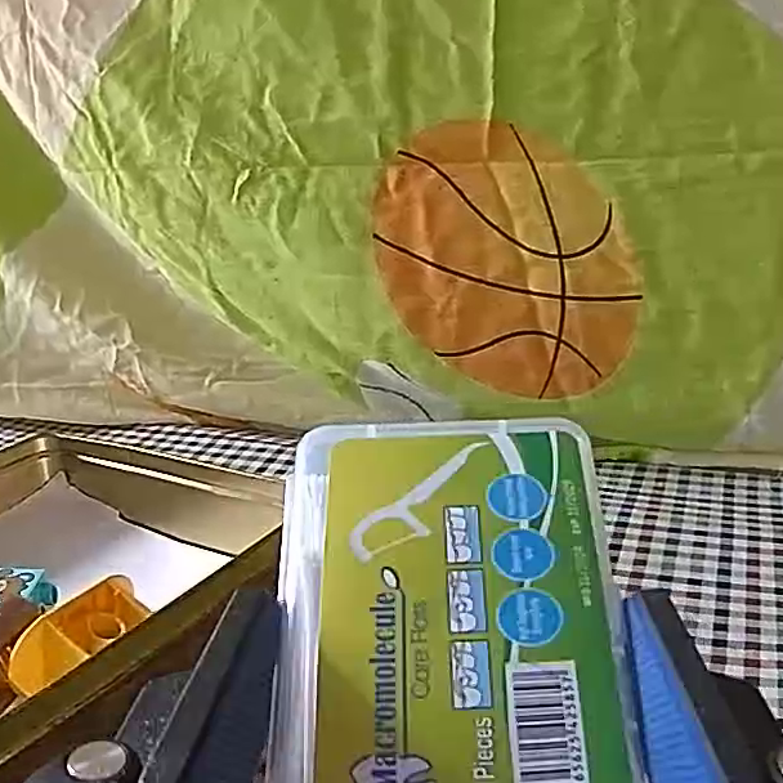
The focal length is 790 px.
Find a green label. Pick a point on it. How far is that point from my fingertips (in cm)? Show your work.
Where the fingertips would meet: pixel (452, 621), depth ≈ 12.9 cm
Green label: pixel (469, 705), depth ≈ 10.1 cm
Forward = object depth - fingertip depth = 10.1 - 12.9 = -2.8 cm
Right of the fingertips ≈ 0.2 cm
Down from the fingertips ≈ 0.4 cm
Distance = √(forward² + right² + down²) = √((-2.8)² + 0.2² + 0.4²) = 2.8 cm
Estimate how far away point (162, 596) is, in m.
0.33
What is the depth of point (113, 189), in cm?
48.3
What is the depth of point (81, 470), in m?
0.40
